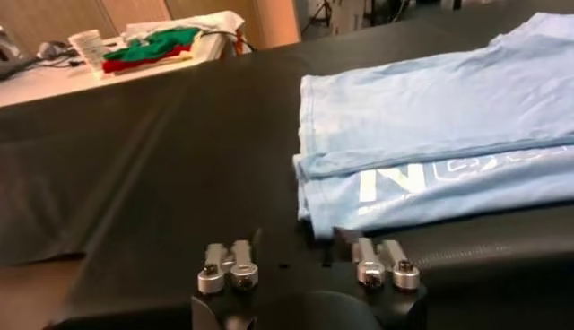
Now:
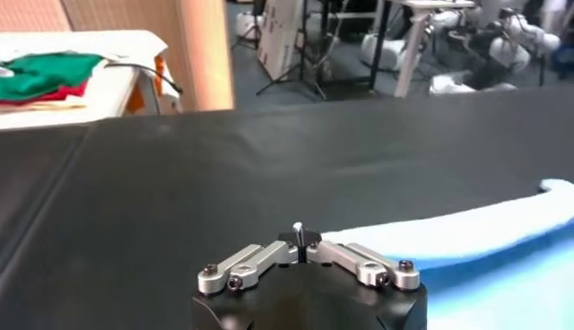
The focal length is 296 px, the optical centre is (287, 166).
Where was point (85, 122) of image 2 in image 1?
[191, 66]
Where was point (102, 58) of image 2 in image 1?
[199, 30]
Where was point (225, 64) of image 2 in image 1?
[295, 34]
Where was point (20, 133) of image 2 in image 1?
[156, 76]
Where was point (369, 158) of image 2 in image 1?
[401, 56]
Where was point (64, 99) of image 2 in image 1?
[178, 54]
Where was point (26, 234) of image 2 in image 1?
[169, 116]
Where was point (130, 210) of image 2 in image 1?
[225, 101]
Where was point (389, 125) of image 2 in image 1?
[425, 33]
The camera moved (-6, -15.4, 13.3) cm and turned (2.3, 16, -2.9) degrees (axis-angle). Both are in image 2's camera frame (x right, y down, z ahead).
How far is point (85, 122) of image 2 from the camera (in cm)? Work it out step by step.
In image 1: (191, 66)
Lens distortion: small
Without the rotation = (191, 66) rotated by (-2.3, -16, 2.9) degrees = (96, 58)
Parallax in y = 58 - 122 = -64 px
Pixels from centre = 58 - 166 = -108 px
Depth = (focal length × move down - pixels from centre × move ahead) / parallax = (296 × (-15.4) - (-108) × 13.3) / (-64) = (-4558.4 - (-1436.4)) / (-64) = -3122 / (-64) = 48.8 cm
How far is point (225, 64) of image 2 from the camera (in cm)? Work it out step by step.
In image 1: (295, 34)
Lens distortion: small
Without the rotation = (295, 34) rotated by (-2.3, -16, 2.9) degrees = (218, 43)
Parallax in y = 43 - 64 = -21 px
Pixels from centre = 43 - 166 = -123 px
Depth = (focal length × move down - pixels from centre × move ahead) / parallax = (296 × (-15.4) - (-123) × 13.3) / (-21) = (-4558.4 - (-1635.9)) / (-21) = -2922.5 / (-21) = 139.2 cm
